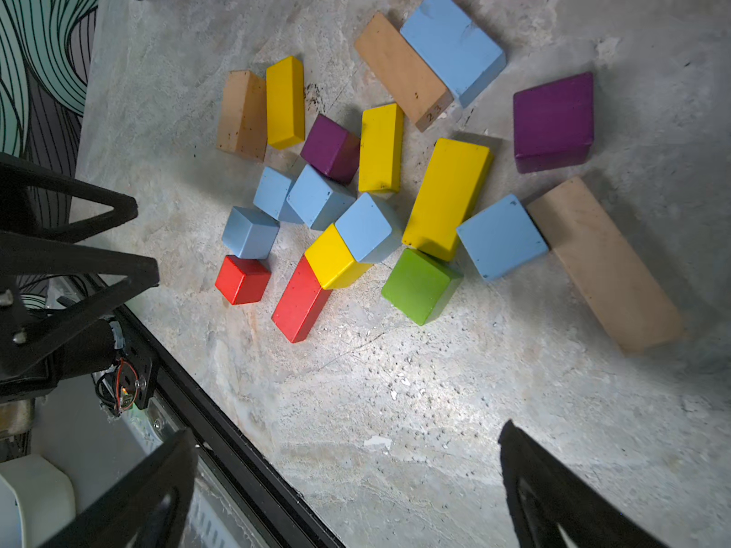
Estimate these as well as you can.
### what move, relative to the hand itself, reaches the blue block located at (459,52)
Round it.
right: 6 centimeters, then up: 11 centimeters, then forward: 14 centimeters

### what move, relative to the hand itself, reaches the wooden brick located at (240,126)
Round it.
left: 8 centimeters, then up: 7 centimeters, then forward: 21 centimeters

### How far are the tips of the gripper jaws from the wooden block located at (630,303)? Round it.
14 centimeters

